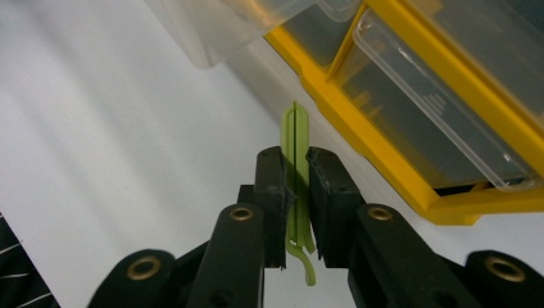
depth of the surface at (152, 225)
(a) 211 mm
(b) 831 mm
(c) 418 mm
(d) 1650 mm
(a) 211 mm
depth from camera for the surface at (93, 275)
(a) 97 mm
(b) 199 mm
(c) 47 mm
(d) 23 mm
(b) 199 mm
Give an estimate of the distance between the surface at (449, 23) and the surface at (302, 60).
(a) 259 mm
(b) 559 mm
(c) 120 mm
(c) 120 mm
Which is nearer in depth, the surface at (329, 289) or the surface at (449, 23)?
(a) the surface at (449, 23)
(b) the surface at (329, 289)
(a) the surface at (449, 23)
Please tell me the depth of the surface at (461, 221) as seen from the camera.
(a) 177 mm
(b) 363 mm
(a) 177 mm
Distance from camera: which is greater, the surface at (495, 176) or the surface at (302, 60)?
(a) the surface at (495, 176)
(b) the surface at (302, 60)
(b) the surface at (302, 60)
